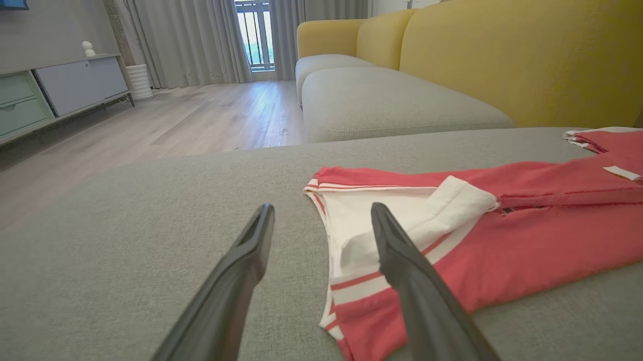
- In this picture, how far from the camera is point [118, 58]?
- Around 2238 millimetres.
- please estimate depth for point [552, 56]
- 570 millimetres.
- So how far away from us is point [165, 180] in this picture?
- Looks like 337 millimetres.
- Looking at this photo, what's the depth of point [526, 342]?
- The depth is 148 millimetres.
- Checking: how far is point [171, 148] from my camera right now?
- Looks like 1444 millimetres.
